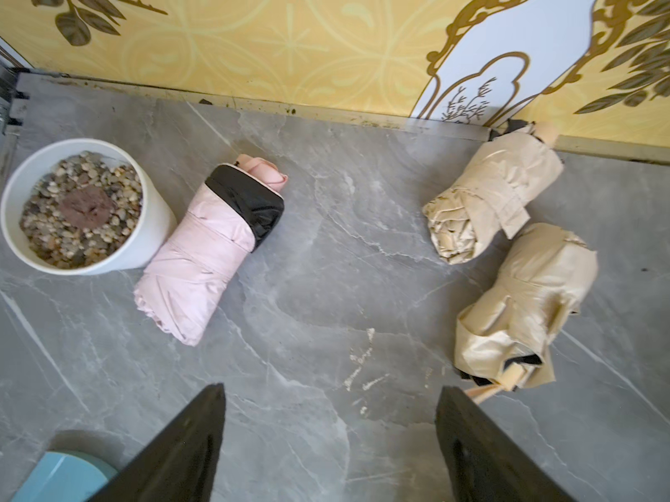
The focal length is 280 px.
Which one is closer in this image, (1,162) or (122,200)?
(122,200)

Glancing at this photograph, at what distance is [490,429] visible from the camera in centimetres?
7.5

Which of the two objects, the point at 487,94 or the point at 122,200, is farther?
the point at 487,94

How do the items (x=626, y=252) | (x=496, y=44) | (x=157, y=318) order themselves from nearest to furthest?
(x=157, y=318) → (x=496, y=44) → (x=626, y=252)

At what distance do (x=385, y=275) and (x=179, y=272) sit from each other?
0.643ft

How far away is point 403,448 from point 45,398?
1.072 ft

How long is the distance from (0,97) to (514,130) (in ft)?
1.785

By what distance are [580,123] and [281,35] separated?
0.376m

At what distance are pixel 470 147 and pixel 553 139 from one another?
0.262 ft

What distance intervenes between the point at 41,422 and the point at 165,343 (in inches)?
4.42

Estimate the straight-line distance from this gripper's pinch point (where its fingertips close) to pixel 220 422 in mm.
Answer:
37

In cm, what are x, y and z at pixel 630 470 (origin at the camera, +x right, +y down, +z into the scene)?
(31.0, 21.7, 30.9)

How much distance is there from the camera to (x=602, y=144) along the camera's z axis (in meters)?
0.378

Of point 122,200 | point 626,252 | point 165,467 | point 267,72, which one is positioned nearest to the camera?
point 165,467

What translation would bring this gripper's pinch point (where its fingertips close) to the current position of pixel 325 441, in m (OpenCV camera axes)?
(-0.007, 0.121, 0.173)

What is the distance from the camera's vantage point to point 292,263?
0.290 m

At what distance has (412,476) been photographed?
0.908 feet

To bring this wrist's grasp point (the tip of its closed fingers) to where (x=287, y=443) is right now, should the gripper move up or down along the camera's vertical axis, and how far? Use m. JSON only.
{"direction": "down", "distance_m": 0.120}

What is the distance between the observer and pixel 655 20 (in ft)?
0.762

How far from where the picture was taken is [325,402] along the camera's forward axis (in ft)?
0.902

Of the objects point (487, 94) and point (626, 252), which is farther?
point (626, 252)

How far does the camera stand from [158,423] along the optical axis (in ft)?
0.827

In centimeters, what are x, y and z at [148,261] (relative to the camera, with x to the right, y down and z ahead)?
(-16.8, 0.9, 24.7)

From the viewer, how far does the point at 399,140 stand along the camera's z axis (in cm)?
32.7

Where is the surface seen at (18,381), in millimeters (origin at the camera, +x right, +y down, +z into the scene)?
(-277, 107, 240)

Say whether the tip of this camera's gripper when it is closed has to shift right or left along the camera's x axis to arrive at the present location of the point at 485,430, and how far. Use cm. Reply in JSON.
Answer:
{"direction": "right", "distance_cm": 4.1}

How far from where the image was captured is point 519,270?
0.280 meters
